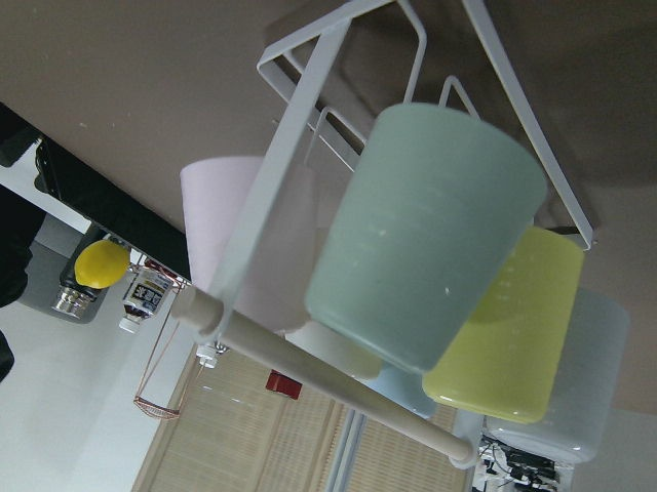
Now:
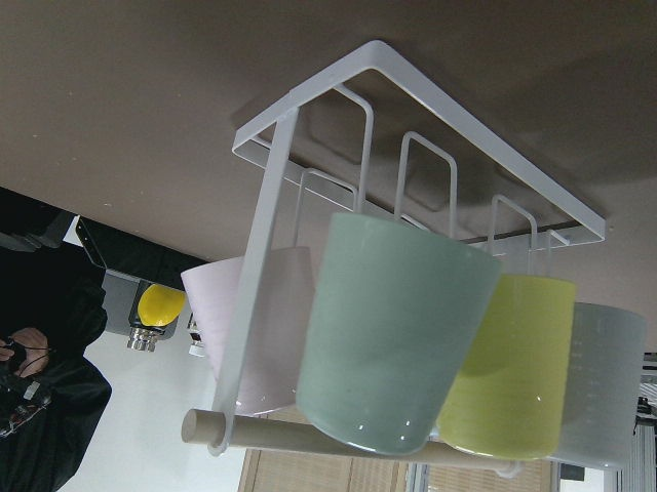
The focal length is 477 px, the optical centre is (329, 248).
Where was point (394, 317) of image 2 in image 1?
[443, 208]
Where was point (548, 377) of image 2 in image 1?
[551, 336]
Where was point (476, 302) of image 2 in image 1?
[520, 219]
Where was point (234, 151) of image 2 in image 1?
[259, 67]
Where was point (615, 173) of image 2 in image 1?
[623, 173]
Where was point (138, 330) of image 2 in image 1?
[67, 290]
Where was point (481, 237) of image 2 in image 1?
hidden
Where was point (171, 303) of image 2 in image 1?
[114, 265]
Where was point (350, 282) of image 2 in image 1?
[399, 168]
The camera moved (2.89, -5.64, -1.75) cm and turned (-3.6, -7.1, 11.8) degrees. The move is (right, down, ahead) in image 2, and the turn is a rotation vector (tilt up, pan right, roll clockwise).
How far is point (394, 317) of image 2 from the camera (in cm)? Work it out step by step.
In image 1: (443, 208)
Lens distortion: small
Without the rotation = (443, 208) rotated by (3.6, 7.1, -11.8) degrees = (494, 146)
Shift in y = 146 - 317 = -171 px
Pixels from centre = 146 - 248 = -102 px
Depth = (focal length × move down - pixels from centre × move ahead) / shift = (477 × (-5.64) - (-102) × (-1.75)) / (-171) = (-2690.28 - 178.5) / (-171) = -2868.78 / (-171) = 16.8 cm
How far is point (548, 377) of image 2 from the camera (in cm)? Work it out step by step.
In image 1: (551, 336)
Lens distortion: small
Without the rotation = (551, 336) rotated by (3.6, 7.1, -11.8) degrees = (637, 254)
Shift in y = 254 - 377 = -123 px
Pixels from centre = 254 - 248 = 6 px
Depth = (focal length × move down - pixels from centre × move ahead) / shift = (477 × (-5.64) - 6 × (-1.75)) / (-123) = (-2690.28 - (-10.5)) / (-123) = -2679.78 / (-123) = 21.8 cm
